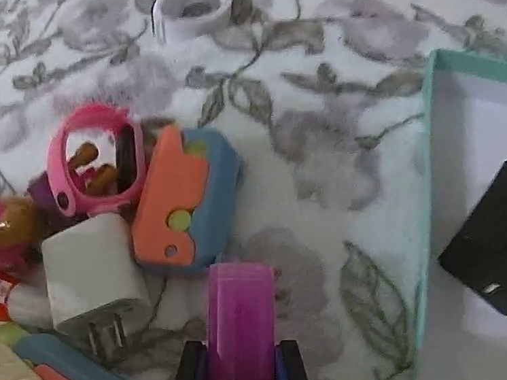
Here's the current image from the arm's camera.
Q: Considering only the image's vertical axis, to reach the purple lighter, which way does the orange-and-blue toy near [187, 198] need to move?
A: down
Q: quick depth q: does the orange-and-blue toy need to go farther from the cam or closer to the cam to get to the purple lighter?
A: closer
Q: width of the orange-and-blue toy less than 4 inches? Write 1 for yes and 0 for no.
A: 1
